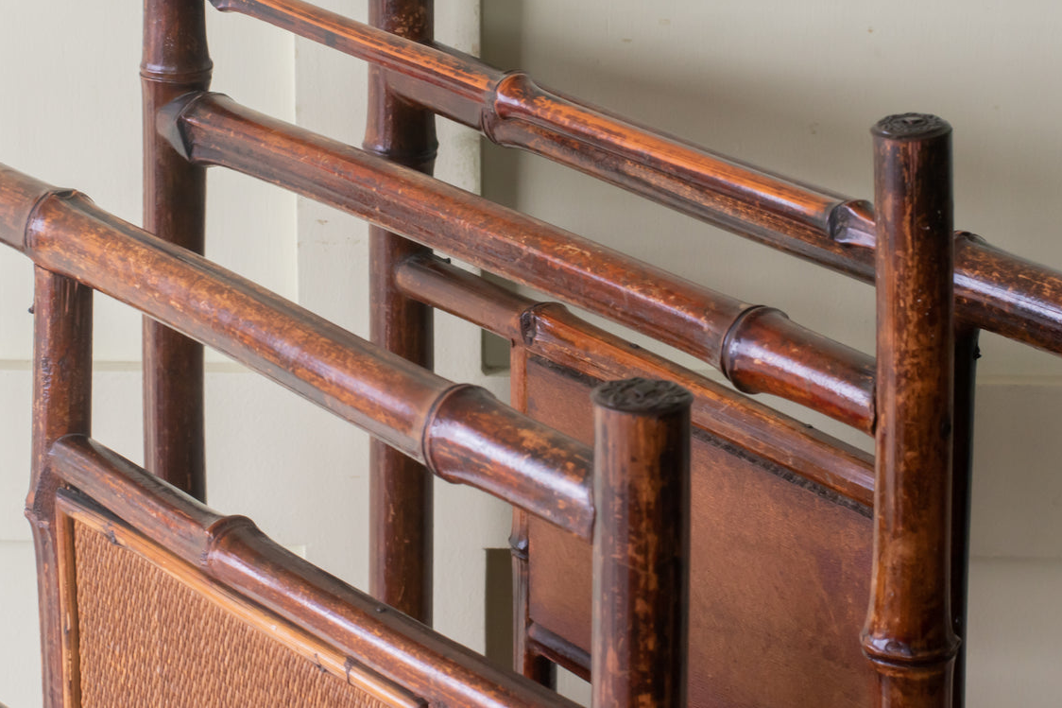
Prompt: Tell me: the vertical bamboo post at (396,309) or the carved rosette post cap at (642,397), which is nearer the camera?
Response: The closer one is the carved rosette post cap.

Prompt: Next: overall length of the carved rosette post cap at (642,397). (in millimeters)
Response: It measures roughly 29mm.

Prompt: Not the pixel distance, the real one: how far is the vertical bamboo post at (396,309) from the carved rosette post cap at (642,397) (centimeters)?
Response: Roughly 40.0cm in a straight line.

